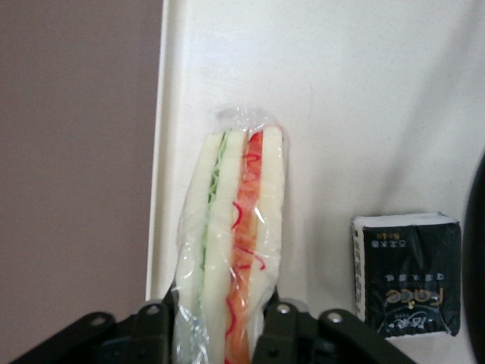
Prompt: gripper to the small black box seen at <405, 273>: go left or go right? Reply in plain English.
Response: In the photo, the small black box seen at <405, 273> is found to the right of the gripper.

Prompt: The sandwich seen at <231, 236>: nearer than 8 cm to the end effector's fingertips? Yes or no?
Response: Yes

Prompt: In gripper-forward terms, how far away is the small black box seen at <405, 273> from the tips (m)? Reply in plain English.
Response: The fingertips would draw level with the small black box seen at <405, 273> after a forward move of 0.008 m.

